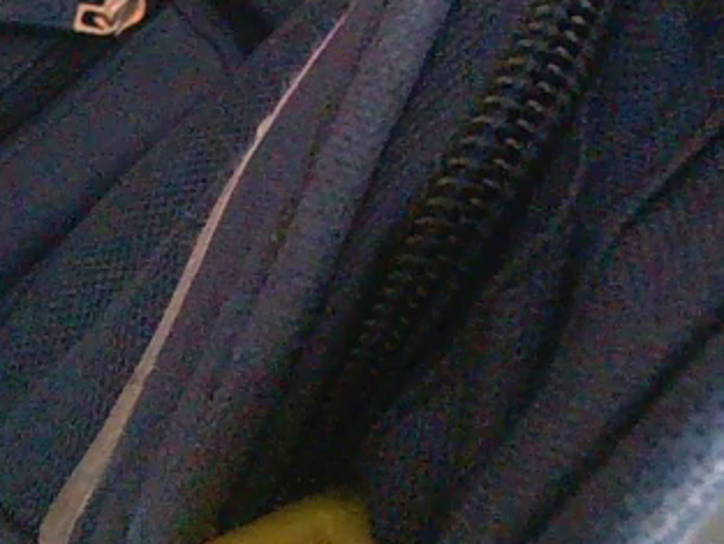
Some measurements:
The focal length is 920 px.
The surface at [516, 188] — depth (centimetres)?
8.6 cm
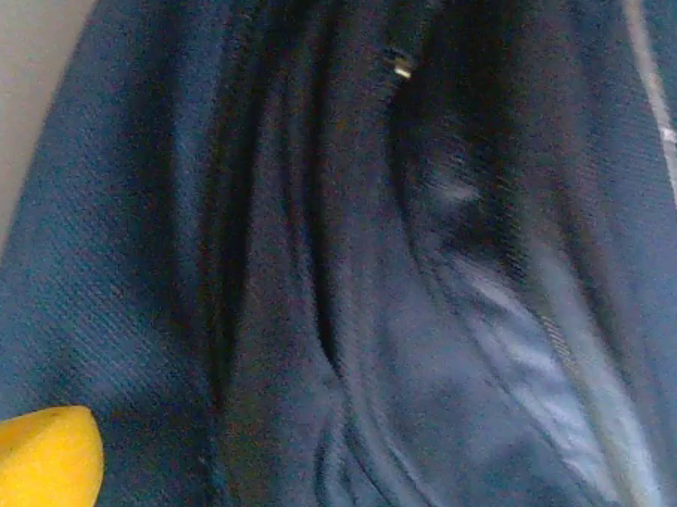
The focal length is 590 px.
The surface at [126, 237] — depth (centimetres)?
11.8 cm
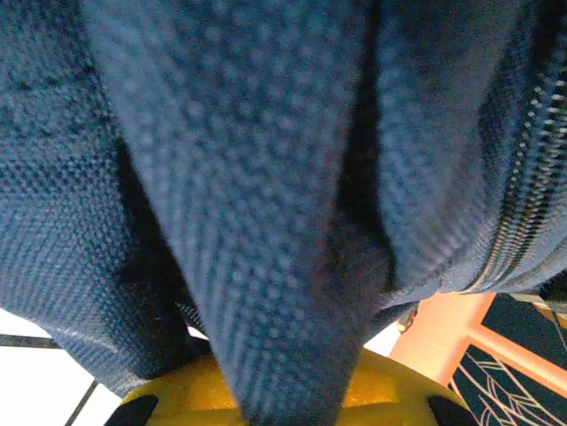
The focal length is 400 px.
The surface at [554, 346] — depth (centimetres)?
73.4 cm
